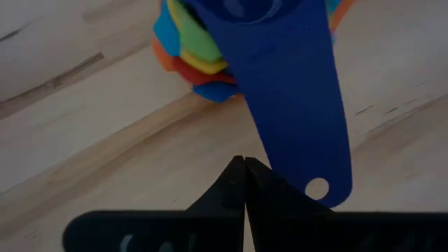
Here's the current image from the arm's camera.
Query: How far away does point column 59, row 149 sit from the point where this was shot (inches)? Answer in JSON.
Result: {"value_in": 6.2}
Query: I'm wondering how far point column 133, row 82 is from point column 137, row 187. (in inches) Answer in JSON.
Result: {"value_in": 2.9}
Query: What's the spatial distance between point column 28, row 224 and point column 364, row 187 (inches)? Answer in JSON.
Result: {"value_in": 9.8}
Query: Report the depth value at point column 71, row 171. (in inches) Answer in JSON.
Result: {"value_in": 6.3}
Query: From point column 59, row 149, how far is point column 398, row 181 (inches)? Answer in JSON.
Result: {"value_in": 10.1}
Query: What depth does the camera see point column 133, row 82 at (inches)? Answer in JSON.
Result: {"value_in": 6.3}
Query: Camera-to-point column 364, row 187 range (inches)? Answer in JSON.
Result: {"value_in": 7.0}
